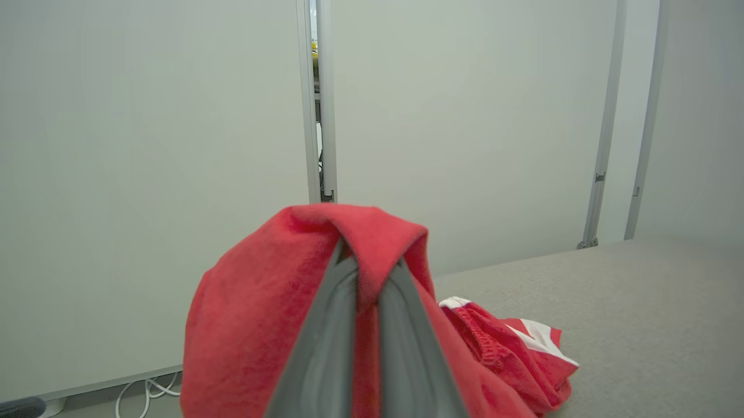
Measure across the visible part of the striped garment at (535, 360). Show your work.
True size: about 12.9 cm
Edges: (474, 302), (570, 393)
Size in pixels = sqrt((570 - 474)^2 + (393 - 302)^2) = 132 px
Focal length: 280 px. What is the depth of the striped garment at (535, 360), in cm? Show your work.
Depth = focal length * true size / size in pixels = 280 * 12.9 / 132 = 27.4 cm
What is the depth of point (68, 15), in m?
0.50
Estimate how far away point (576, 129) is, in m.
1.01
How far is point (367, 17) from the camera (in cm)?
68.1
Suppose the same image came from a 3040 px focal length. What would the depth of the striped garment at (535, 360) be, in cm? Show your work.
Depth = focal length * true size / size in pixels = 3040 * 12.9 / 132 = 297.1 cm
